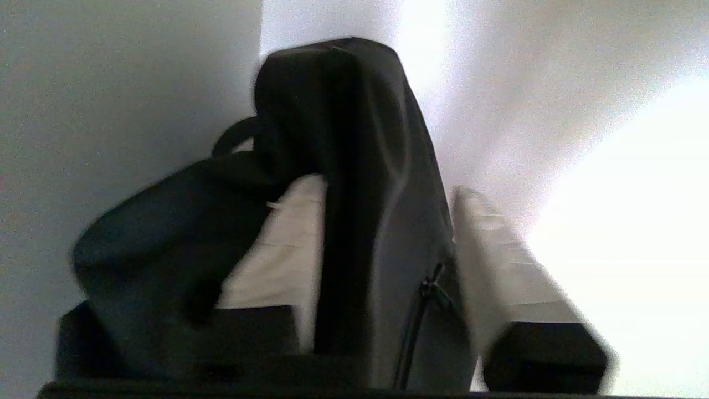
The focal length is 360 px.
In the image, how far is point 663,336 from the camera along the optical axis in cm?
41.5

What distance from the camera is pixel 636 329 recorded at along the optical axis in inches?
16.53

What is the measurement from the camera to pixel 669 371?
420mm

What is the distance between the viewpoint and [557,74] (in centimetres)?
31.0

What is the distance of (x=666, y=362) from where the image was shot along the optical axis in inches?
16.46

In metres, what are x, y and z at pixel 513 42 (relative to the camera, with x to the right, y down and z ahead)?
(0.136, -0.139, 0.307)

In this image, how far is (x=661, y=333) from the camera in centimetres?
41.4

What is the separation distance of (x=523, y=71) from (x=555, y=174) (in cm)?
11.3

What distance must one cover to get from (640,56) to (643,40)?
0.041 feet

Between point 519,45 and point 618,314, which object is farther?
point 618,314

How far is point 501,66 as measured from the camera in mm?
322

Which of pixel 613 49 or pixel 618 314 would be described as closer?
pixel 613 49

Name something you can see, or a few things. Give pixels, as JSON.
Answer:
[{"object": "black pouch", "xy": [355, 221]}, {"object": "black bag", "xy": [355, 183]}]

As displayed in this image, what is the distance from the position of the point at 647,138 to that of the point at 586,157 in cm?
4.8

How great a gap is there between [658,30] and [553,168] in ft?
0.44

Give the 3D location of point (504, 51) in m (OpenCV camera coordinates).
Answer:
(0.130, -0.135, 0.314)

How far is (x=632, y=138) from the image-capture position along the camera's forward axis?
321mm
